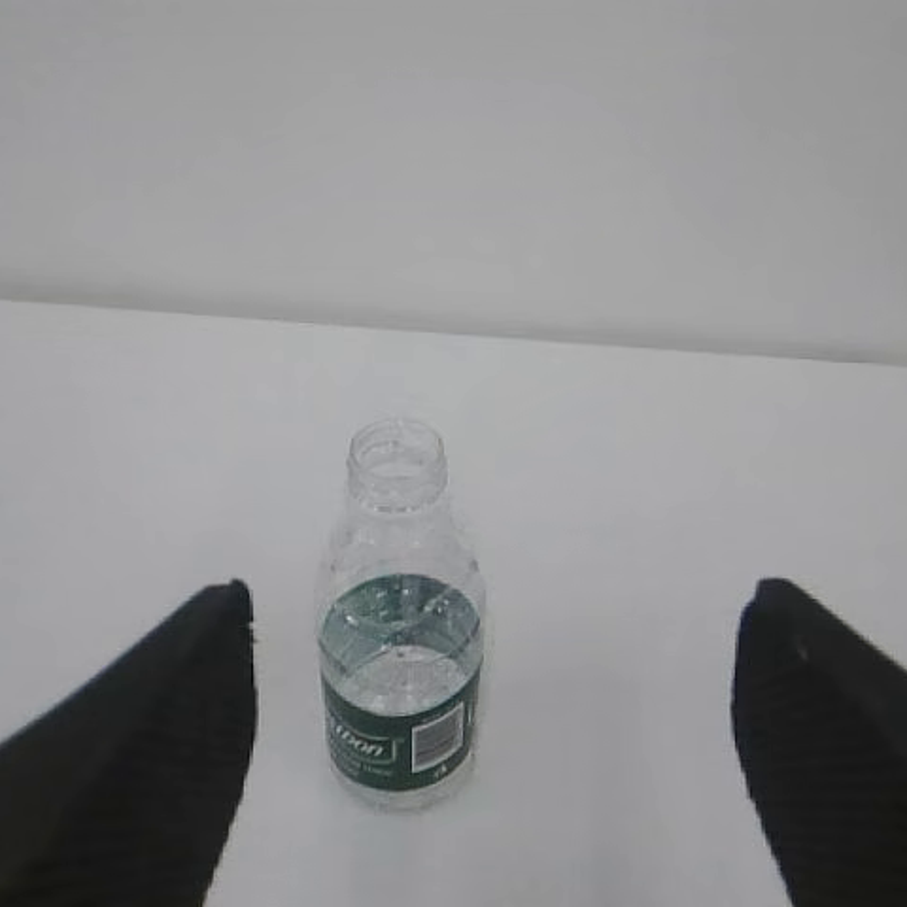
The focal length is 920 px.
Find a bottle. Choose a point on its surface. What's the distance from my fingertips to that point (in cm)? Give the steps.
Where the fingertips would meet: pixel (490, 613), depth ~ 12.1 cm
Bottle: pixel (401, 641), depth ~ 29.9 cm
Forward = object depth - fingertip depth = 29.9 - 12.1 = 17.8 cm
Right of the fingertips ~ -3.0 cm
Down from the fingertips ~ 4.6 cm
Distance = sqrt(forward**2 + right**2 + down**2) = sqrt(17.8**2 + (-3.0)**2 + 4.6**2) = 18.6 cm
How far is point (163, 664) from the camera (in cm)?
9.3
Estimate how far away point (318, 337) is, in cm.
60.0
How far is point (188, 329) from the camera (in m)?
0.599
